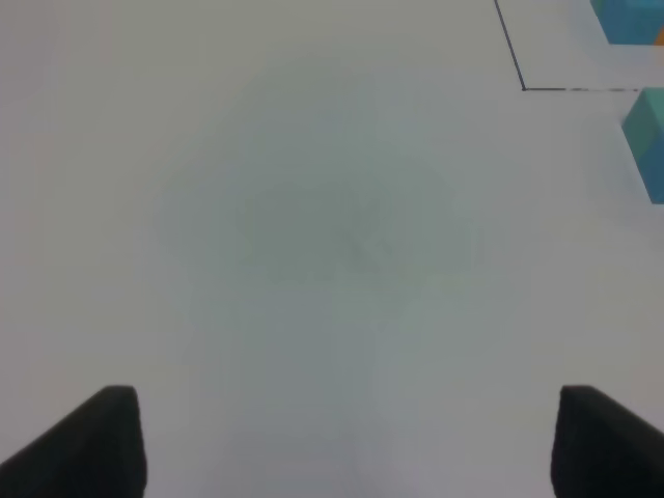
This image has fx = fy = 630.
Figure out the distance from the fingertips to the cubes. Measure in cm. Answer: 43.6 cm
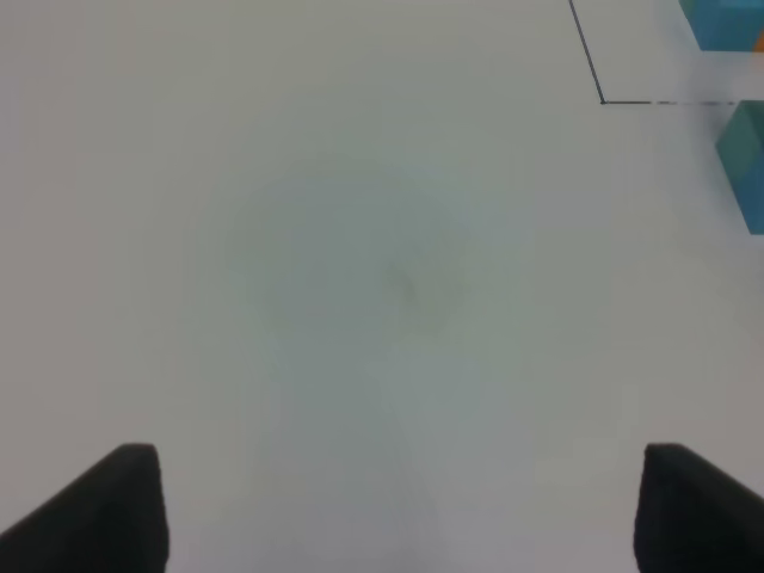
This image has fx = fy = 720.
Figure out the distance from the fingertips to the loose block. Measure in cm. Answer: 43.7 cm
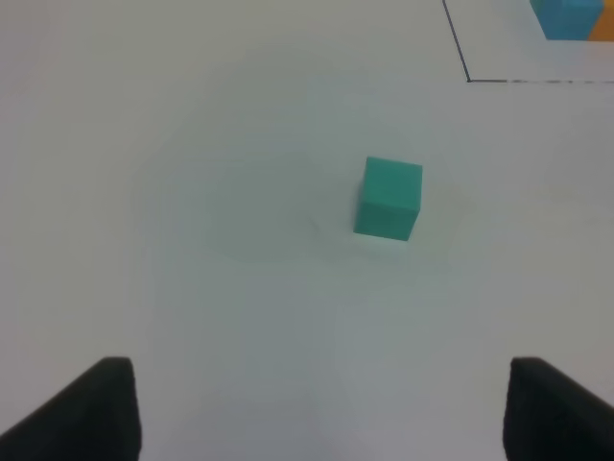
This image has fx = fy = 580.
Figure out the distance from the fingertips to the teal-green cube. Measure in cm. Answer: 27.2 cm
